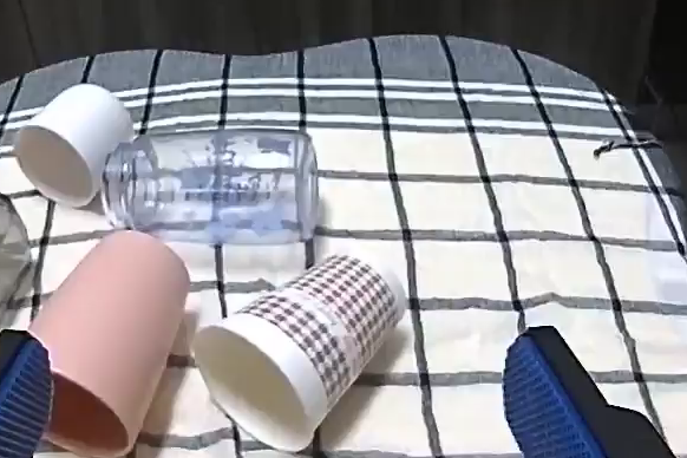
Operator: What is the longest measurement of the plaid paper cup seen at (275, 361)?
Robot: 10.3 cm
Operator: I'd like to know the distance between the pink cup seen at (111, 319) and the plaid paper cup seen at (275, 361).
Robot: 8.6 cm
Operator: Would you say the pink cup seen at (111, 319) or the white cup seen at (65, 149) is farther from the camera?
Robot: the white cup
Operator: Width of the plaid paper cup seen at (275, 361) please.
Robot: 6.1 cm
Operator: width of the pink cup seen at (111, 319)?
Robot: 6.7 cm
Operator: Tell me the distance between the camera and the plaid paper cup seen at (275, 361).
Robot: 30.2 cm
